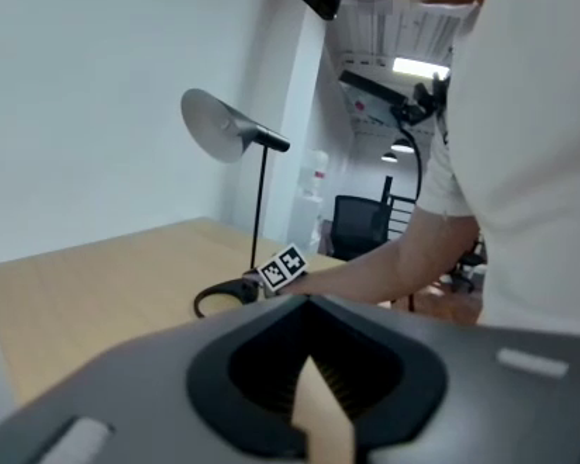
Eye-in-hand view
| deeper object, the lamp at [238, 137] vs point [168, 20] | point [168, 20] |
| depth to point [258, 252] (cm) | 86.6 |
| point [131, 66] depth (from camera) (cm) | 46.6 |
